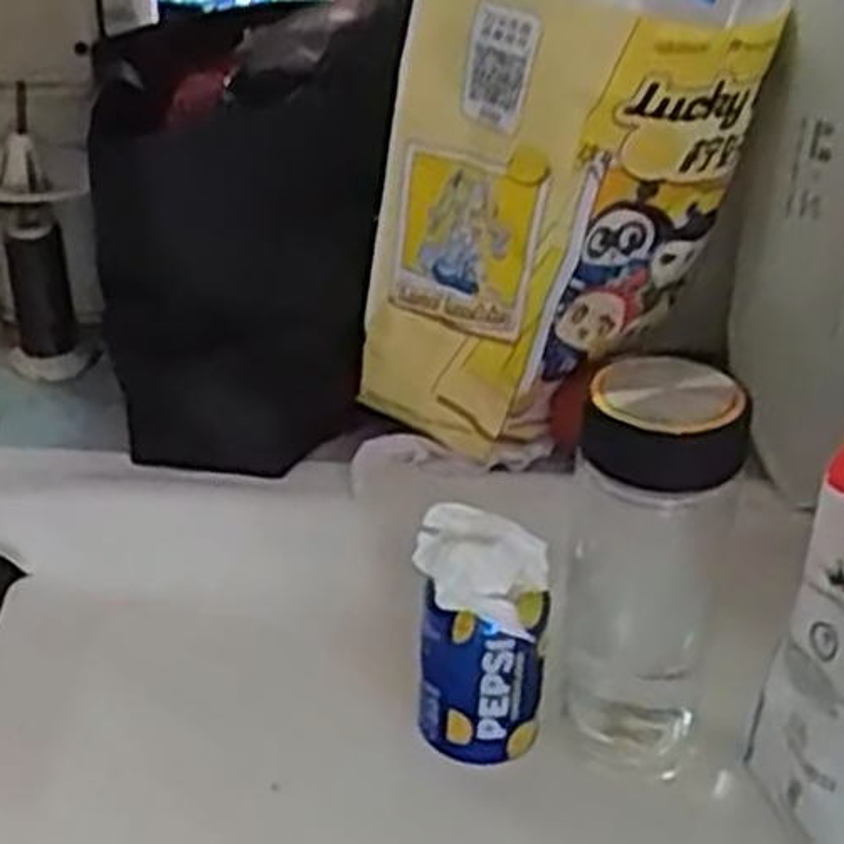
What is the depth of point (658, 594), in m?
0.639
